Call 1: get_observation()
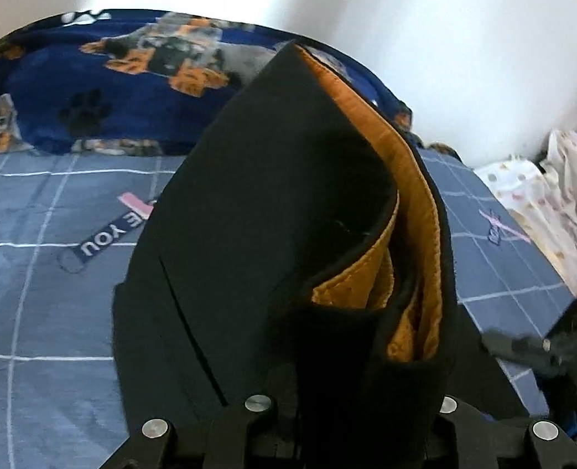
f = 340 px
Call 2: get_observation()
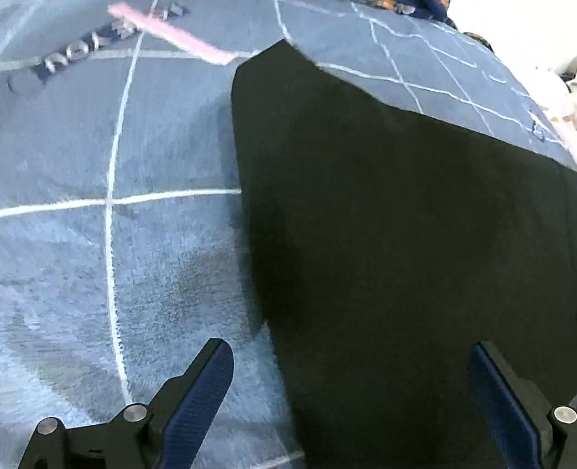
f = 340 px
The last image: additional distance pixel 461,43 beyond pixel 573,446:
45 cm
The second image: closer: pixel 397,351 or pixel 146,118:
pixel 397,351
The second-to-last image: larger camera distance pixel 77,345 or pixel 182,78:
pixel 182,78
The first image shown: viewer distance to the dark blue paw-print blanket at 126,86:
38 cm
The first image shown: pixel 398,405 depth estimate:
6 cm
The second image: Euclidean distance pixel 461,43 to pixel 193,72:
53 cm
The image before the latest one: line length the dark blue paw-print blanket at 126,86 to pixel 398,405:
46 cm
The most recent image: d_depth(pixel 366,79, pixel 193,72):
7 cm
